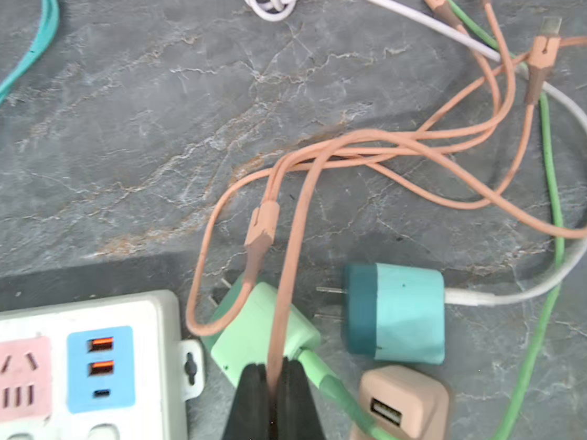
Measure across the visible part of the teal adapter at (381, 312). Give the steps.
Physical size ≈ 4.7 cm
Edge pixels: (343, 312), (444, 314)
Size in the image = √((444 − 343)² + (314 − 312)²) = 101 px
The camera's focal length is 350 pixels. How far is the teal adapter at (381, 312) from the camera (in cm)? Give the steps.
Depth = focal length × physical size / size in the image = 350 × 4.7 / 101 = 16.3 cm
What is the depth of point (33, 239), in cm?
21.6
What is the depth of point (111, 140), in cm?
22.4
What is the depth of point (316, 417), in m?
0.07
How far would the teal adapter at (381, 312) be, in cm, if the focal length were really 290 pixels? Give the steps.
Depth = focal length × physical size / size in the image = 290 × 4.7 / 101 = 13.5 cm
